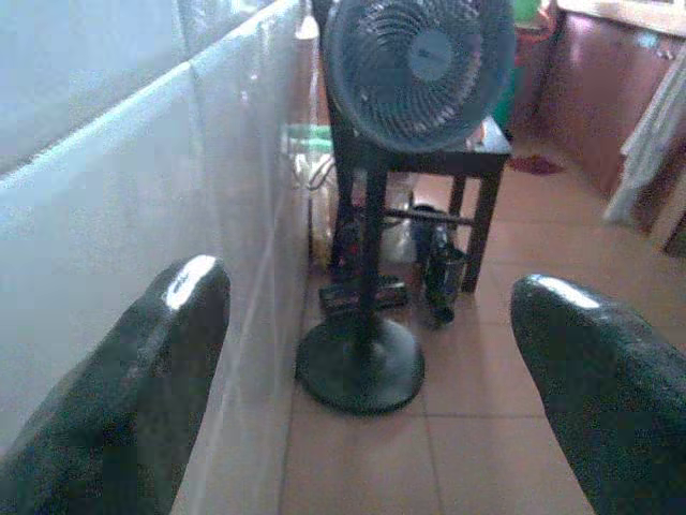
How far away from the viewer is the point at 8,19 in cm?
10.8

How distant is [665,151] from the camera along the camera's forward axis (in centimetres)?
135.7

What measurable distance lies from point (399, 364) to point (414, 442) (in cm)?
15.9

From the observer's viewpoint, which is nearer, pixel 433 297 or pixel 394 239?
pixel 433 297

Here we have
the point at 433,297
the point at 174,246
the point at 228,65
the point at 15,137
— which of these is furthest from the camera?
the point at 433,297

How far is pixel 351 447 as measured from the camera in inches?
31.89

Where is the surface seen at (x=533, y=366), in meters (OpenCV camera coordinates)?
(0.041, 0.024, 0.095)

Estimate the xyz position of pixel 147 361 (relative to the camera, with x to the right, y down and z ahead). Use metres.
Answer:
(-0.029, 0.015, 0.062)

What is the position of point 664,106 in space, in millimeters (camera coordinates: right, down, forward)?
(956, -448, 1315)

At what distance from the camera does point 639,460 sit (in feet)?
0.205

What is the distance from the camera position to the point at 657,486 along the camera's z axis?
6.1 cm

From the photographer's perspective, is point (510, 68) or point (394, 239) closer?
point (510, 68)

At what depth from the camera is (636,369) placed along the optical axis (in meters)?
0.063

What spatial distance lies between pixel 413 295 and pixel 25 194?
41.71 inches

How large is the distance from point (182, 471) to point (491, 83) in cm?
58.7

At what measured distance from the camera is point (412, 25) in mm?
514

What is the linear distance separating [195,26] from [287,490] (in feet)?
2.434

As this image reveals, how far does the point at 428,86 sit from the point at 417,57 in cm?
3.8

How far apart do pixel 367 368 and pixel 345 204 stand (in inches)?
14.74

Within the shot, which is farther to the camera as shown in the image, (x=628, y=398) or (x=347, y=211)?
(x=347, y=211)

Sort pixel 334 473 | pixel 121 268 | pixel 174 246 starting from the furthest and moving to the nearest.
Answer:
pixel 334 473
pixel 174 246
pixel 121 268

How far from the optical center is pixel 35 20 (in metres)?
0.116

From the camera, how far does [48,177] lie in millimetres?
125
